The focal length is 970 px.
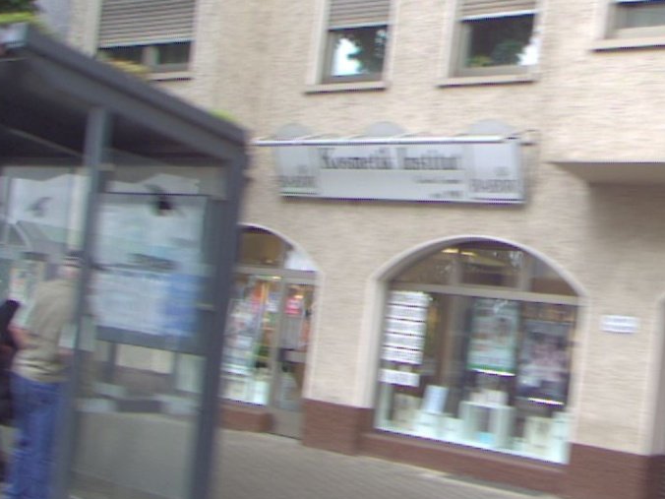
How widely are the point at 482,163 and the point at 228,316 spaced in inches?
167

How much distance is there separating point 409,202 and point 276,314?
2.65 metres

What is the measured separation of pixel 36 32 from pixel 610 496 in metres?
6.16

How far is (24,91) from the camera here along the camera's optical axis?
7072mm

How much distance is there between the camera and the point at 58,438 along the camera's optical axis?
21.6ft

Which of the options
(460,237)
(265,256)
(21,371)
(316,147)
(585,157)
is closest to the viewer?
(21,371)

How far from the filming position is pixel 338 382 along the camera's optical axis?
37.6ft

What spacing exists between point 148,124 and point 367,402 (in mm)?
5545

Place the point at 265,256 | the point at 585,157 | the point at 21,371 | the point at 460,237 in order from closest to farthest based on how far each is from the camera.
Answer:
the point at 21,371, the point at 585,157, the point at 460,237, the point at 265,256

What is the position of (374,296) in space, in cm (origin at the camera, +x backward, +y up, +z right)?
(-1132, -52, 49)

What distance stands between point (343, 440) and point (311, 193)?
2846 mm

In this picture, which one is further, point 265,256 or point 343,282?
point 265,256

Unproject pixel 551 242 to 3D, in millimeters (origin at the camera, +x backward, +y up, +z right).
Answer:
(-9766, 90, 2217)

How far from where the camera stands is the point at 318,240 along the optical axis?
11987 millimetres

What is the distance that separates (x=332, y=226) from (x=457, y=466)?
318 cm

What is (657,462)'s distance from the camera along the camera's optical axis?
8860mm

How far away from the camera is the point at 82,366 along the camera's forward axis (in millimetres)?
6080

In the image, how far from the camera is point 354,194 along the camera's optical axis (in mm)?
11530

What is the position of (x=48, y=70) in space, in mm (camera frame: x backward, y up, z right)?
(-6018, 931, -1529)

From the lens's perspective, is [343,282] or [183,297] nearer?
[183,297]

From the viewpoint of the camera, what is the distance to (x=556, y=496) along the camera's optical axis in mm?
9351

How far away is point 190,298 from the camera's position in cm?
702

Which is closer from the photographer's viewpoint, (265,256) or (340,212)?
(340,212)
